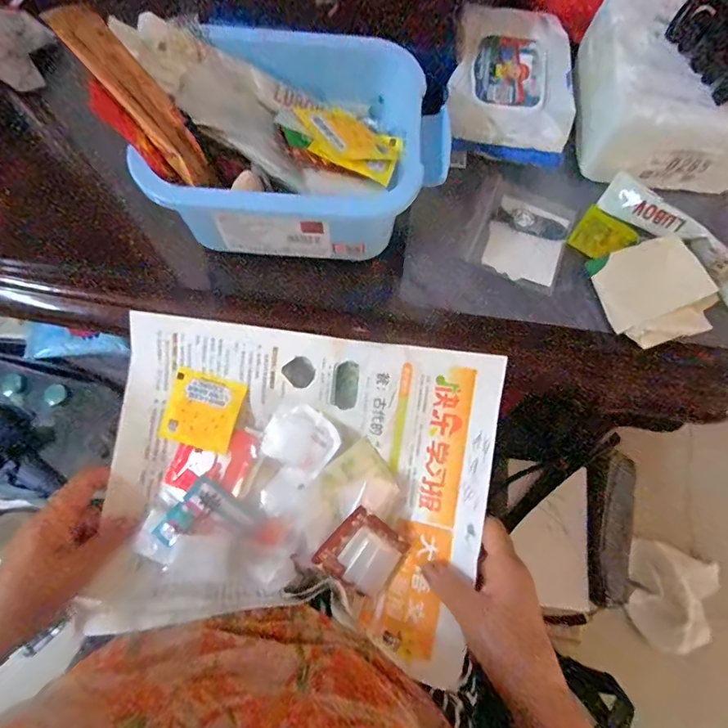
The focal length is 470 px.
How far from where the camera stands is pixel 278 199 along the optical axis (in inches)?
12.22

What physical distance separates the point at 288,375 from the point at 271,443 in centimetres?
6.3

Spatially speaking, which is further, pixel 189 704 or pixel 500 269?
pixel 500 269

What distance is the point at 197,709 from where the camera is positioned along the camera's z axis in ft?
0.78

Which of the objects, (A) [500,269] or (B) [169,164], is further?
(A) [500,269]

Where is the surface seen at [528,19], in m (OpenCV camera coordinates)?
(0.155, -0.324, 0.438)

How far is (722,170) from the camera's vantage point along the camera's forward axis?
40.6 centimetres

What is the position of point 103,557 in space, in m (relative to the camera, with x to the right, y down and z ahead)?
(-0.210, 0.156, 0.376)

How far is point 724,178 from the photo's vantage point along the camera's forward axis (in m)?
0.41

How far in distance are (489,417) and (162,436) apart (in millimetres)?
290

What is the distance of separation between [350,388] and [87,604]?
26.3 cm

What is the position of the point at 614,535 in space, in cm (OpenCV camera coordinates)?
(38.2, 26.1, 70.9)

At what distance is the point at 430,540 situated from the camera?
15.87 inches

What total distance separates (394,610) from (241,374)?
238 mm

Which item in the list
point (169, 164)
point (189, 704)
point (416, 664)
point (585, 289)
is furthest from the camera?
point (585, 289)

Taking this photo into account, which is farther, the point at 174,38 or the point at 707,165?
the point at 707,165

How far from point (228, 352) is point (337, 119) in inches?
8.31

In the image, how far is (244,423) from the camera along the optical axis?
41.3cm

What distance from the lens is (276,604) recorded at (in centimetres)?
37.7

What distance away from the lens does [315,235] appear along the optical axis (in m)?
0.35

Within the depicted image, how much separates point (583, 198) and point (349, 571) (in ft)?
1.28

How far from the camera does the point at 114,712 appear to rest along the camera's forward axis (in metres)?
0.23

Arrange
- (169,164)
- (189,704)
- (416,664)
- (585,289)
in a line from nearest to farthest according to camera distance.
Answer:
(189,704), (169,164), (416,664), (585,289)
